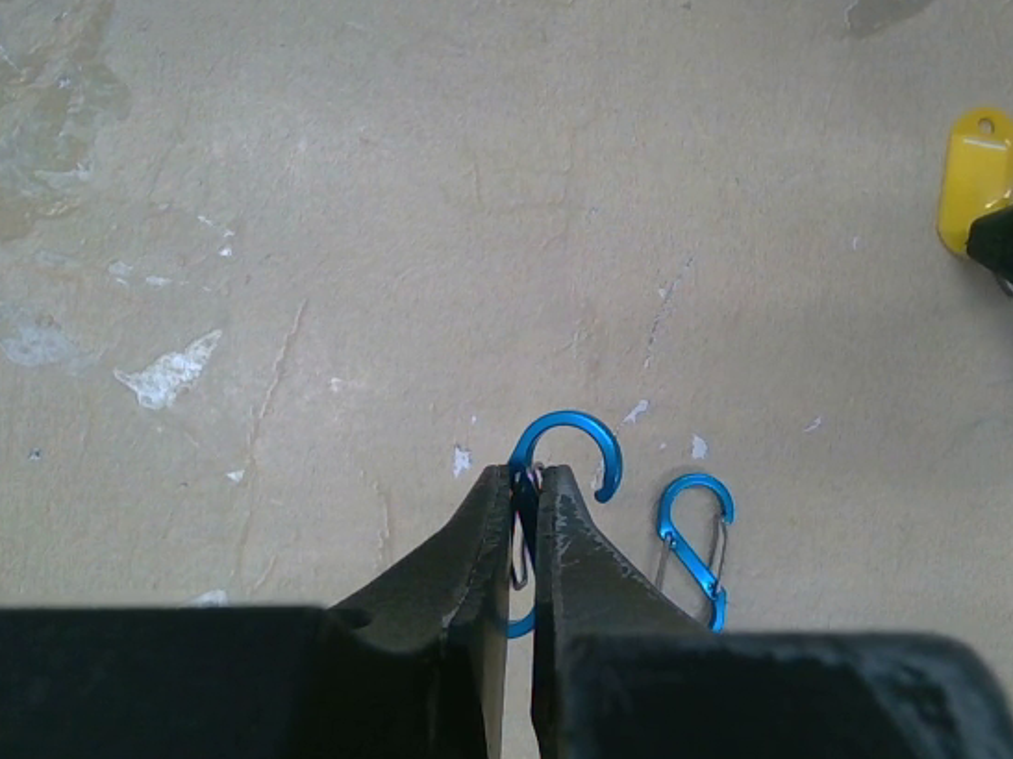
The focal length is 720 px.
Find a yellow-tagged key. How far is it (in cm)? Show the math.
Location: (982, 141)
Endpoints: (945, 177), (1011, 187)
Size in the image = √((1011 − 945)² + (187 − 177)²) = 67 px
Actual size ≈ 2.2 cm
Depth = focal length × actual size ÷ size in the image = 720 × 2.2 ÷ 67 = 23.6 cm
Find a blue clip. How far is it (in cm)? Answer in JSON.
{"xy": [695, 480], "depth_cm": 21.5}
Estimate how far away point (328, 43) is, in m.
0.213
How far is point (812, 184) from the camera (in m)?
0.225
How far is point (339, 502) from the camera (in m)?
0.208
